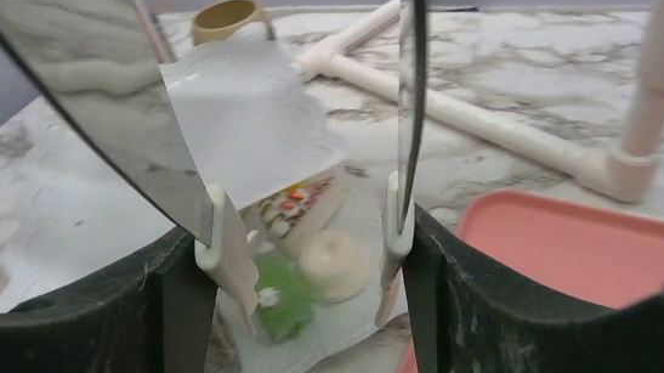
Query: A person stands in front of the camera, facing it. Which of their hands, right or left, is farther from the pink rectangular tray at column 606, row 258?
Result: Right.
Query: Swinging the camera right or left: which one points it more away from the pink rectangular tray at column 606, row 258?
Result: Left.
